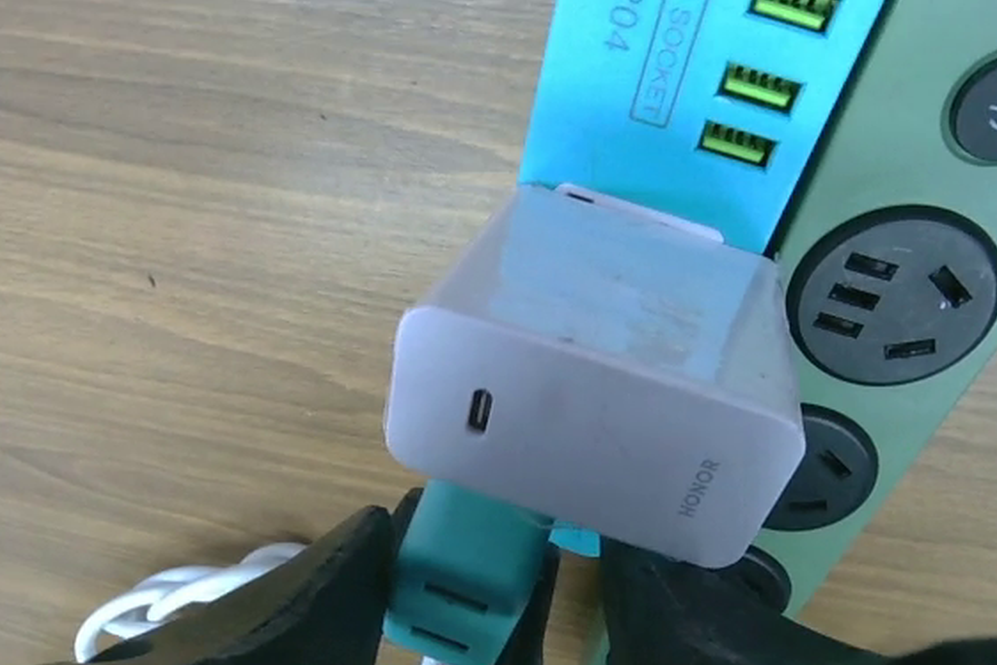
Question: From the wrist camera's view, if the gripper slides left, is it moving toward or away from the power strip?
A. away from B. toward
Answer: A. away from

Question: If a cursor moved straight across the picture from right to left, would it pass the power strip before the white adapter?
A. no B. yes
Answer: B. yes

